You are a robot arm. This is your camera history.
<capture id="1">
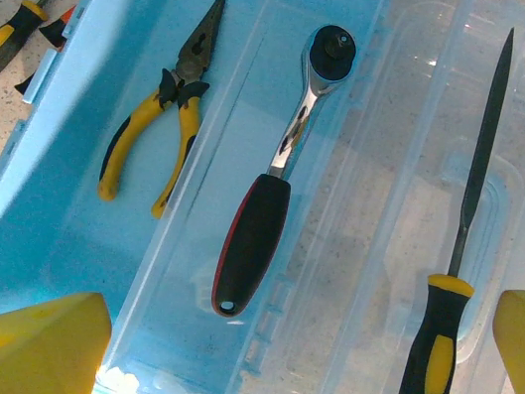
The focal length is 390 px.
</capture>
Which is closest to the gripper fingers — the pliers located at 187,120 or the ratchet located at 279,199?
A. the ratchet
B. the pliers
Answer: A.
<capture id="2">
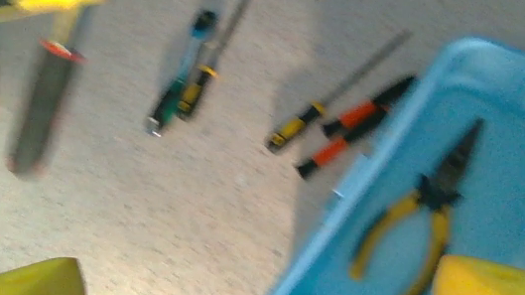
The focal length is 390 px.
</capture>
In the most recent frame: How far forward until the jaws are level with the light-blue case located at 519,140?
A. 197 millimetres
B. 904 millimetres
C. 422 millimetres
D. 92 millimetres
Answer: A.
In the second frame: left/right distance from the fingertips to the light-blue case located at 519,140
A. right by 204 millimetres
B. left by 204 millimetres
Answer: A.
